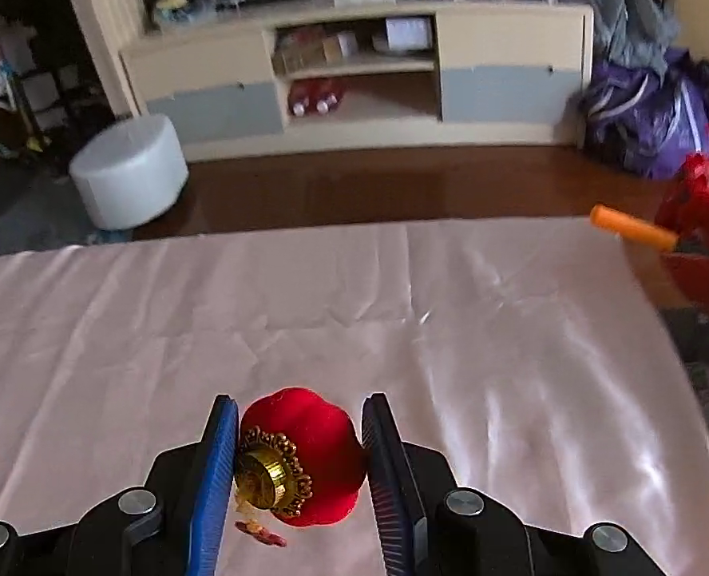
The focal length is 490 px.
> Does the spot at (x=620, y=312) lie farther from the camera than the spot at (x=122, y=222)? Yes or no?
no
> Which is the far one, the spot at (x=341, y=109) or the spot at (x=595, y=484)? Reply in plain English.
It's the spot at (x=341, y=109).
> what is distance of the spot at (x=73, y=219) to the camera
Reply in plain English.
About 1.47 m.
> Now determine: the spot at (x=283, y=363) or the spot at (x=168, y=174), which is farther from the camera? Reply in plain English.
The farther one is the spot at (x=168, y=174).
